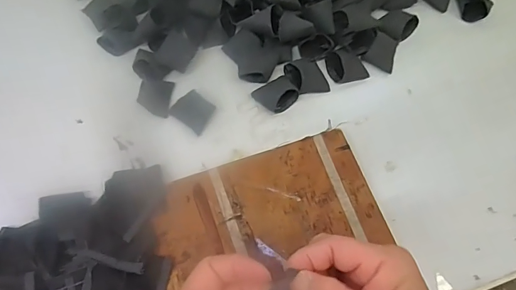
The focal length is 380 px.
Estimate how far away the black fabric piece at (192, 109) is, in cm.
40.1
